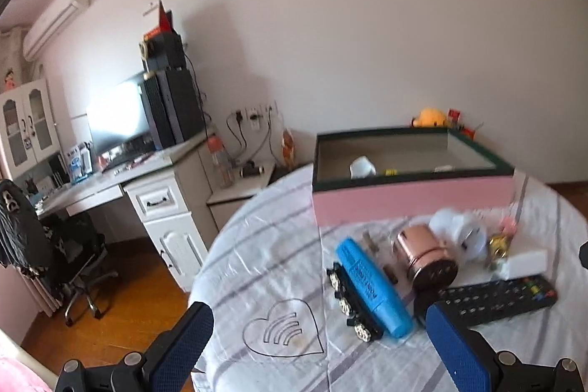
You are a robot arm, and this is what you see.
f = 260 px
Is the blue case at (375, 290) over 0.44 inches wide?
Yes
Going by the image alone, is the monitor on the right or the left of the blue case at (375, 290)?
Left
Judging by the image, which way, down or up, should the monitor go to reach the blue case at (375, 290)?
Down
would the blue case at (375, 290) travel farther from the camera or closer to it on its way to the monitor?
Farther
